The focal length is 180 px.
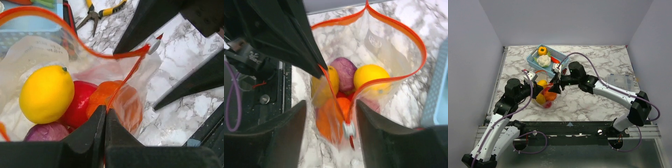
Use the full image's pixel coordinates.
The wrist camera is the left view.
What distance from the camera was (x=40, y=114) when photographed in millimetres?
219

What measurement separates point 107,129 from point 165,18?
0.391ft

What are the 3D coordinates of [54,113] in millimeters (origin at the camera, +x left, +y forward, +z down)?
(71, 226, 37)

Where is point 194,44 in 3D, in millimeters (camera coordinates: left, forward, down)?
(-219, 492, -104)

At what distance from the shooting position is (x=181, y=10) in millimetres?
173

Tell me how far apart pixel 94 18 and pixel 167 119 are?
0.954 feet

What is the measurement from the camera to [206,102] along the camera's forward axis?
435 mm

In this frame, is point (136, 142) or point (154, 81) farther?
point (154, 81)

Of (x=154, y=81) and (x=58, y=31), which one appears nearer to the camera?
(x=58, y=31)

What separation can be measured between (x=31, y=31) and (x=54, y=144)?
0.34 m

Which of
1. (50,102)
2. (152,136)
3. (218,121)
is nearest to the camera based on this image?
(50,102)

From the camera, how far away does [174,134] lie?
1.284 feet

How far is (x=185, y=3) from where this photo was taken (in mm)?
163

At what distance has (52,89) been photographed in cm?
21.6

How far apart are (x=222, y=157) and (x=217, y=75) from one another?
1.208 feet

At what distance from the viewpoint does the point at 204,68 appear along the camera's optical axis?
0.389 feet

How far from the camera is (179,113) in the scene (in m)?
0.41
